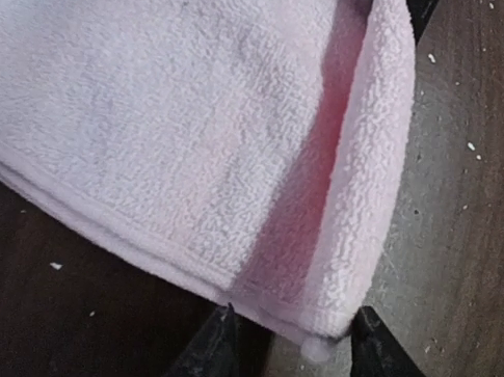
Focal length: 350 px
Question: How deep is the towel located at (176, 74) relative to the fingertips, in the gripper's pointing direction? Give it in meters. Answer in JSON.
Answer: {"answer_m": 0.051}

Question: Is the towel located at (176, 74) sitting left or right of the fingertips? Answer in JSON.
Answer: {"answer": "left"}

